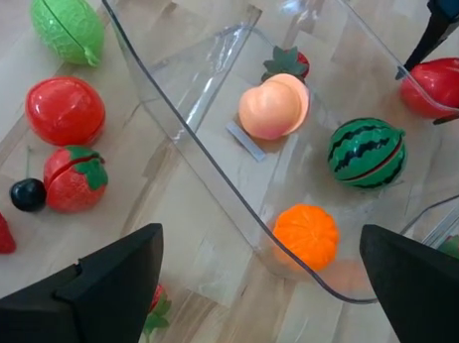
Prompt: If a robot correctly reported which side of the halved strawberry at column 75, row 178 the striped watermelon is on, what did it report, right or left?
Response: right

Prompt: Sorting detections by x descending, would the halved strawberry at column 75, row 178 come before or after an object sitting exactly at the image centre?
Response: after

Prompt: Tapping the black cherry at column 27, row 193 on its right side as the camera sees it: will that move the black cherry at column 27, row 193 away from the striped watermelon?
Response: yes

